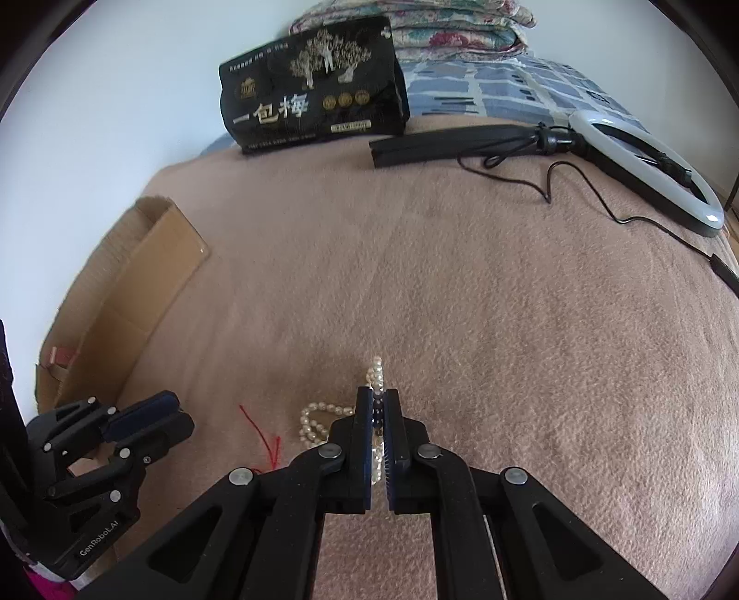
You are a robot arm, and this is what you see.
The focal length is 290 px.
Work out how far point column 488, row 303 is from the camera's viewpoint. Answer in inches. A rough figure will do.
6 in
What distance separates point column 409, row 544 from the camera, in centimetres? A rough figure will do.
10 cm
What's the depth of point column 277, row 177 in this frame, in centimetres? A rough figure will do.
27 cm
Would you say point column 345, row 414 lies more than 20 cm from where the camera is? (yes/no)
no
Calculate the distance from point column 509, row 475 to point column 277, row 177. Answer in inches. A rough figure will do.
13 in
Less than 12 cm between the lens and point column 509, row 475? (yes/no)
yes
